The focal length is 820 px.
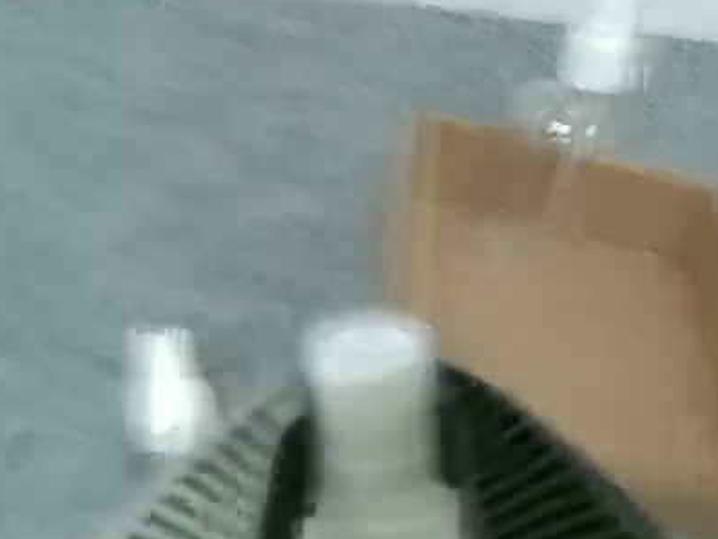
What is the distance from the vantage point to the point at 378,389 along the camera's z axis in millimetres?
120

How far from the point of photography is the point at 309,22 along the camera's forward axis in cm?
44.5

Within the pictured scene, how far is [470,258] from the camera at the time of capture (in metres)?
0.367

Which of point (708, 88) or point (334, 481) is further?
point (708, 88)

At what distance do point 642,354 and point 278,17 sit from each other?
25.5 centimetres

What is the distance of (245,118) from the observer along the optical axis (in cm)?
38.5

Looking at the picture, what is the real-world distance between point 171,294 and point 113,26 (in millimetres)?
157

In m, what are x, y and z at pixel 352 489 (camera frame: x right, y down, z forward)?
(-0.001, 0.035, 0.130)

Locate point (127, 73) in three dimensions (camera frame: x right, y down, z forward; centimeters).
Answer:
(-10.5, -8.9, 38.2)

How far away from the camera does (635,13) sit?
0.269 m

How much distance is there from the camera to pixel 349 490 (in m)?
0.130

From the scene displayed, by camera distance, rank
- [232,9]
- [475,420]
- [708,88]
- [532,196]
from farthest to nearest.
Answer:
[708,88] > [232,9] > [532,196] > [475,420]

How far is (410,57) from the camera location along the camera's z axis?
0.451 m

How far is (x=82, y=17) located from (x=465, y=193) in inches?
7.83

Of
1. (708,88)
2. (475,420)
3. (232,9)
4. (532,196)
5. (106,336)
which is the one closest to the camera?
(475,420)

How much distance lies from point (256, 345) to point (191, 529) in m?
0.220

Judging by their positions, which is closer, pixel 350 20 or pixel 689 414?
pixel 689 414

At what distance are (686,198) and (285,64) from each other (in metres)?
0.206

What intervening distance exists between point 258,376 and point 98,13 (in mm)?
209

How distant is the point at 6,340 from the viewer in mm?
287

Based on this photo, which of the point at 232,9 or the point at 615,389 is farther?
the point at 232,9

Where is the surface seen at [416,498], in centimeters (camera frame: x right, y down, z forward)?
(0.9, 3.7, 13.4)

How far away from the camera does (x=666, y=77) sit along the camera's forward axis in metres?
0.509
